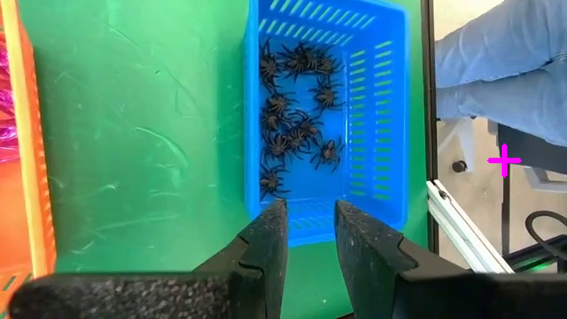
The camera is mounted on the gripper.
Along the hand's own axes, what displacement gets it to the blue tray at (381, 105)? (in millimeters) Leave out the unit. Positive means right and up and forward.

60, 22, 116

